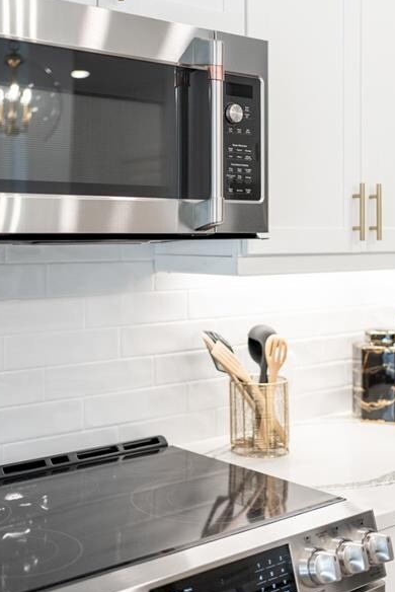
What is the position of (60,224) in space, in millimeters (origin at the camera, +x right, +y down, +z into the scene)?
(-226, -117, 1382)

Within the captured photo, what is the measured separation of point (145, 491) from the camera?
1587 millimetres

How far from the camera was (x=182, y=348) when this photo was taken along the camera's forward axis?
6.65 ft

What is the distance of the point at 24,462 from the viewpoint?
1730mm

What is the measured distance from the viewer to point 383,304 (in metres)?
2.50

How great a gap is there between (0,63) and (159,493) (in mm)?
813

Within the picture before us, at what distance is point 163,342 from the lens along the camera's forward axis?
78.3 inches

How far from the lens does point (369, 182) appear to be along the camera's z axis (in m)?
1.97

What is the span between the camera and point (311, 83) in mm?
1846

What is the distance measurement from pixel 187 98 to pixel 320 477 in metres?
0.82

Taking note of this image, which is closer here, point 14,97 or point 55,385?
point 14,97

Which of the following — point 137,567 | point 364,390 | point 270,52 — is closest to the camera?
point 137,567

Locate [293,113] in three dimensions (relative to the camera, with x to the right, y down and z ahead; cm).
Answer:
(21, -39, 181)

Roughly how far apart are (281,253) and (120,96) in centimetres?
52

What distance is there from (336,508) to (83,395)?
65 cm

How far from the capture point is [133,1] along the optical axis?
153 cm

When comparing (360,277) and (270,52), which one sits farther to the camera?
(360,277)

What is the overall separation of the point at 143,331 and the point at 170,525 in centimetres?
65

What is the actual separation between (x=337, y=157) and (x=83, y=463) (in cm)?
88

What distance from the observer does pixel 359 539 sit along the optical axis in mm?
1443

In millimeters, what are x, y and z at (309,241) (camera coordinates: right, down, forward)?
(245, -119, 1837)

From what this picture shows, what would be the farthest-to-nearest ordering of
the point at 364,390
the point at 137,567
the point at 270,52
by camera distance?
1. the point at 364,390
2. the point at 270,52
3. the point at 137,567

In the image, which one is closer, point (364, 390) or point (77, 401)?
point (77, 401)
